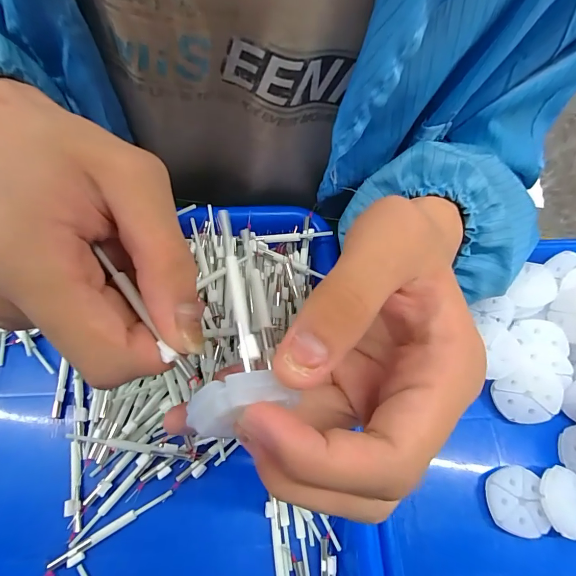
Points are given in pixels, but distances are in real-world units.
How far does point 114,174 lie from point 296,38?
0.361ft

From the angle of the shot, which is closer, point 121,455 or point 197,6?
point 197,6

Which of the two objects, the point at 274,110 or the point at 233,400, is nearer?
the point at 233,400

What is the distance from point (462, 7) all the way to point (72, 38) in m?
0.179

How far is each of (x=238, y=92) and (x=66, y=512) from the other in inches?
9.64

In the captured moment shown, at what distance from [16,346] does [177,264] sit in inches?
6.88

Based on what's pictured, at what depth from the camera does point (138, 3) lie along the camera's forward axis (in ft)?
0.562

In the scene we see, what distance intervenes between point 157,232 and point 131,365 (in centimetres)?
4.4

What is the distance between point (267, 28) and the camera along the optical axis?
0.178 m

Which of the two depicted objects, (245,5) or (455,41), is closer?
(245,5)

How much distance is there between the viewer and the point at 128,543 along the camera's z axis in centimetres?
18.2

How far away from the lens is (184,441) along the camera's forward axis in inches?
8.12

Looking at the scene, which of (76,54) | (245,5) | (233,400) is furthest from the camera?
(76,54)

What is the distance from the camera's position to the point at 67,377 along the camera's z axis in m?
0.218

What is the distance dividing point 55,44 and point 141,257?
148 mm

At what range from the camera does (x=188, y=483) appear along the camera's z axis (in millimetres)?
200

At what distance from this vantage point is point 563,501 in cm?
22.3

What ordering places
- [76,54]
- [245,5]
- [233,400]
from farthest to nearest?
[76,54], [245,5], [233,400]

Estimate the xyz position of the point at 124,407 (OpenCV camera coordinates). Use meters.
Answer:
(-0.099, 0.072, 0.211)

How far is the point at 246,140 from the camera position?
0.239m

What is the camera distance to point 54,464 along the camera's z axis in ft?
0.645

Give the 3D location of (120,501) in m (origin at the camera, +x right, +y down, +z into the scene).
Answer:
(-0.094, 0.120, 0.191)

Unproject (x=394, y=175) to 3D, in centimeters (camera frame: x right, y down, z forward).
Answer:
(5.4, -5.7, 20.8)
